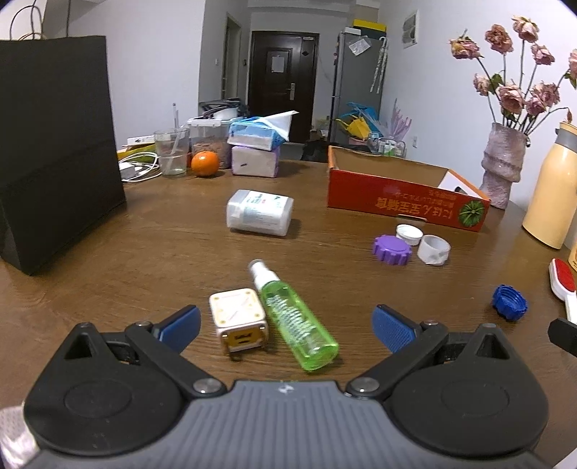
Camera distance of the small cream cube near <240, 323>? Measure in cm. Approximately 19.3 centimetres.
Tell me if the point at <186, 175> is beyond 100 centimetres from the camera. No
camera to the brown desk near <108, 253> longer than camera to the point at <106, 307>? Yes
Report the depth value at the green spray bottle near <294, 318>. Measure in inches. About 8.2 inches from the camera.
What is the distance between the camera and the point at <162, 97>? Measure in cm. Depth: 235.0 centimetres.
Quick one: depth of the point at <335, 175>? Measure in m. I'd estimate 0.434 metres.
